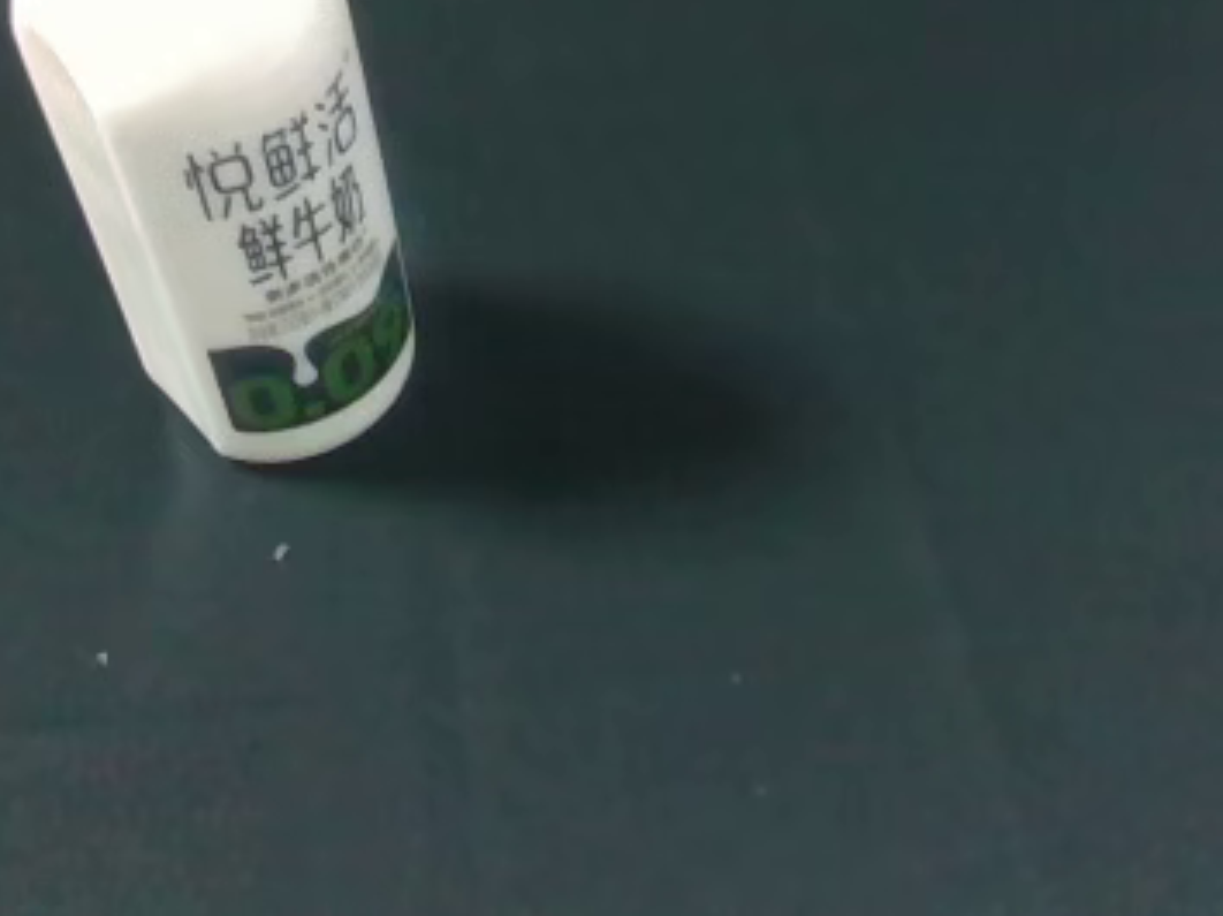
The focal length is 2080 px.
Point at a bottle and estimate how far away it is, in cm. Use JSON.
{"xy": [188, 43], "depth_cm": 35.6}
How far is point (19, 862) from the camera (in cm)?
39.5
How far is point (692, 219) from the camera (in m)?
0.50
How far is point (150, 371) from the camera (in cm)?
45.8
